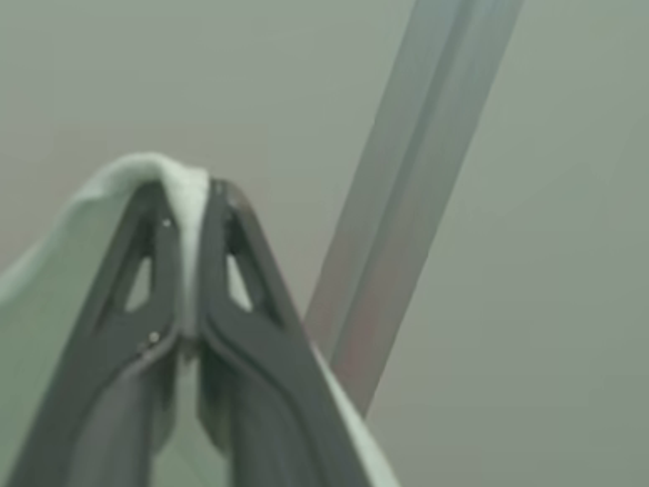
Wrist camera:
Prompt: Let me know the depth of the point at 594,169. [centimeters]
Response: 59.5 cm

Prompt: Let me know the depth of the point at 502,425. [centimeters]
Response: 62.7 cm

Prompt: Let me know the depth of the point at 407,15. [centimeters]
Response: 50.3 cm

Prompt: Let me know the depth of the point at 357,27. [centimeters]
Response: 49.2 cm

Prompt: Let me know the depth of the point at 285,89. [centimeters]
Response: 48.6 cm

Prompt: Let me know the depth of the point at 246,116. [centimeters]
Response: 48.1 cm

